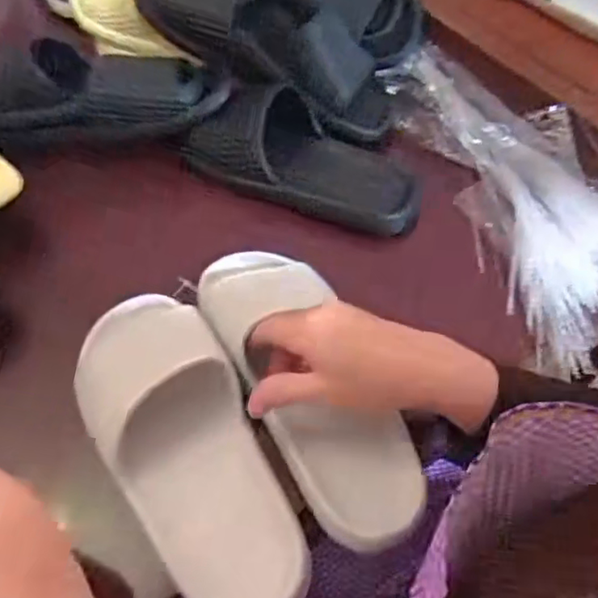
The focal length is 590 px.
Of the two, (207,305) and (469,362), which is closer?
(469,362)

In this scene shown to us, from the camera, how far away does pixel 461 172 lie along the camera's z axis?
60.8 cm

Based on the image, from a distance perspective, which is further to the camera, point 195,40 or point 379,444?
point 195,40

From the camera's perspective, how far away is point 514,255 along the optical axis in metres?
0.540

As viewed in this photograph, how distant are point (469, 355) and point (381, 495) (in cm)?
11.0

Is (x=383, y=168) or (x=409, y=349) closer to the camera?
(x=409, y=349)

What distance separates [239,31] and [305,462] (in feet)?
1.423

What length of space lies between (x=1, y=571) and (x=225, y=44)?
50.7 centimetres

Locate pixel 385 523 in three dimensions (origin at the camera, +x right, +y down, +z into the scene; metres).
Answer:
(0.057, 0.146, 0.377)

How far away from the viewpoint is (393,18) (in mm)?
657

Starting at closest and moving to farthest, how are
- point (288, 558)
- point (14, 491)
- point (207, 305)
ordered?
1. point (14, 491)
2. point (288, 558)
3. point (207, 305)

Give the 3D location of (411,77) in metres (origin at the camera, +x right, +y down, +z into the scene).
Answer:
(0.127, -0.249, 0.663)

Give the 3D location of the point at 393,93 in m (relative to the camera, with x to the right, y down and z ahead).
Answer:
(0.106, -0.230, 0.658)

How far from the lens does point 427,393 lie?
0.375 metres

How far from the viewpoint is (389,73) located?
669 millimetres

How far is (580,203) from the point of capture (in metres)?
0.552

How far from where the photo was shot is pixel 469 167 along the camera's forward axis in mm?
609

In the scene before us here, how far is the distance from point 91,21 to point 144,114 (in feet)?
0.680

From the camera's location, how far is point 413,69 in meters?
0.666

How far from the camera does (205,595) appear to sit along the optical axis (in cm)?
35.3

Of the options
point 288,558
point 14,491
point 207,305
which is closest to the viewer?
point 14,491

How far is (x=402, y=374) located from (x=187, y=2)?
480 mm

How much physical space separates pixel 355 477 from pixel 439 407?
0.247 feet
